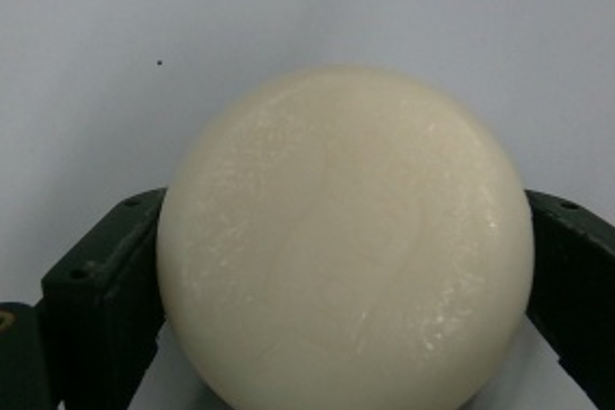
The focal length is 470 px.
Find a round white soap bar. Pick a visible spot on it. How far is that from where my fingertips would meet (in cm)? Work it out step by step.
Where the fingertips would meet: pixel (342, 219), depth ≈ 11.4 cm
Round white soap bar: pixel (344, 247), depth ≈ 6.7 cm
Forward = object depth - fingertip depth = 6.7 - 11.4 = -4.7 cm
Right of the fingertips ≈ -0.4 cm
Down from the fingertips ≈ 0.1 cm
Straight-line distance = sqrt(forward^2 + right^2 + down^2) = sqrt((-4.7)^2 + (-0.4)^2 + 0.1^2) = 4.7 cm
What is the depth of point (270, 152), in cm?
7.1
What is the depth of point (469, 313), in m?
0.064
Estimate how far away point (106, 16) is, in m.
0.128
